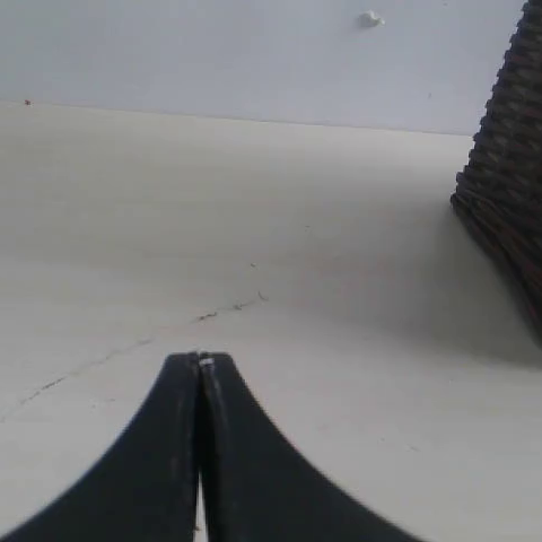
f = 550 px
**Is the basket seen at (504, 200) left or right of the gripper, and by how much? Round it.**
Right by 24 cm.

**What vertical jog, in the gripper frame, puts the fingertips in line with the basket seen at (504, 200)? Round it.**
Down by 5 cm.

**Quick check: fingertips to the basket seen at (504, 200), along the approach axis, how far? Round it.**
33 cm.

